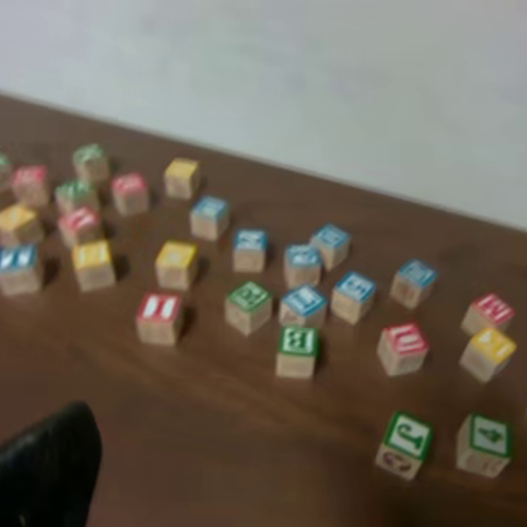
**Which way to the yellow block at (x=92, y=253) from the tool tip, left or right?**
Left.

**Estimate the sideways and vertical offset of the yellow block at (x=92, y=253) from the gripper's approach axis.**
21.6 cm left / 10.4 cm down.

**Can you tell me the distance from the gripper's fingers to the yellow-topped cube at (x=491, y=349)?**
34.0 cm.

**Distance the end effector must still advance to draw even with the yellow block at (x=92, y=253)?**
32.6 cm.

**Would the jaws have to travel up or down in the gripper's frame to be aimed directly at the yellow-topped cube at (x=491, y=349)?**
Down.

